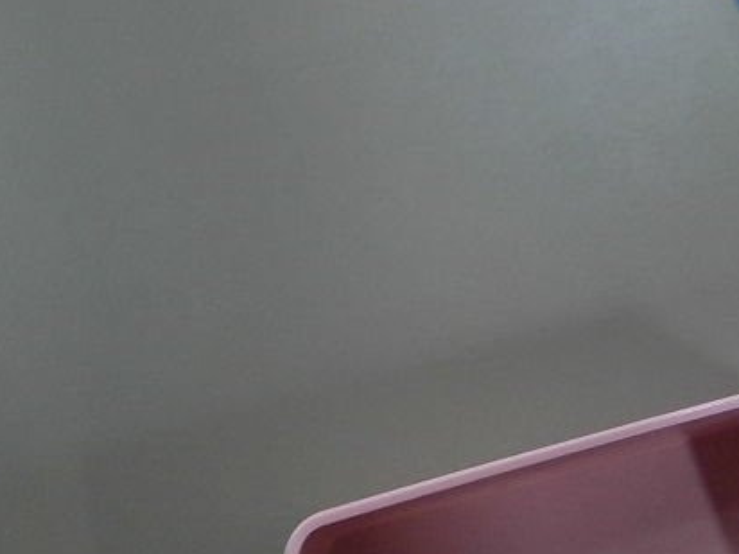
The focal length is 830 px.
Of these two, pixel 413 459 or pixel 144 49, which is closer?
pixel 413 459

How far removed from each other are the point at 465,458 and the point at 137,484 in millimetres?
143

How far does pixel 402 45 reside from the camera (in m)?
0.421

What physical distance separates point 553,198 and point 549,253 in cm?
2.8

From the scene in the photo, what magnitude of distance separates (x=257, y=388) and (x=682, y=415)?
7.12 inches

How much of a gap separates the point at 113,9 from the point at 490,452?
28.0 cm

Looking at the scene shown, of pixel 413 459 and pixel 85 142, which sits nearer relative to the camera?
pixel 413 459

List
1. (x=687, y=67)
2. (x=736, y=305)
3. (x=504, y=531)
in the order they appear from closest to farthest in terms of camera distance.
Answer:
(x=504, y=531)
(x=736, y=305)
(x=687, y=67)

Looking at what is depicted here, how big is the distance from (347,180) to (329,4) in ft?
0.308

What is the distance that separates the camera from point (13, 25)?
41.3cm

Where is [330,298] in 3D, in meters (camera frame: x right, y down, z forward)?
(-0.018, 0.010, 0.382)

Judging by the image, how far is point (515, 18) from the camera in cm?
42.8

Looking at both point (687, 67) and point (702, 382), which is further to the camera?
point (687, 67)

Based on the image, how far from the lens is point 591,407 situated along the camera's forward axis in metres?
0.373

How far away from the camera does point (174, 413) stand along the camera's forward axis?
36.4cm

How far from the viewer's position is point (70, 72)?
1.339 feet

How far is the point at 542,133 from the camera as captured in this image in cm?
41.1

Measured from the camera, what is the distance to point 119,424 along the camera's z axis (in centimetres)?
36.1

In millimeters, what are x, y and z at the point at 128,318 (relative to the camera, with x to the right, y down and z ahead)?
(-109, 19, 375)

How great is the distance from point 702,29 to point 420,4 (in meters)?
0.143

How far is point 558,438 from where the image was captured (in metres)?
0.368

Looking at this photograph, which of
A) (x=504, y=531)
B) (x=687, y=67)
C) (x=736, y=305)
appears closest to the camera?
(x=504, y=531)

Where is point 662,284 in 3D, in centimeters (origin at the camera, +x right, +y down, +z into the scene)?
(13.7, 0.4, 39.1)
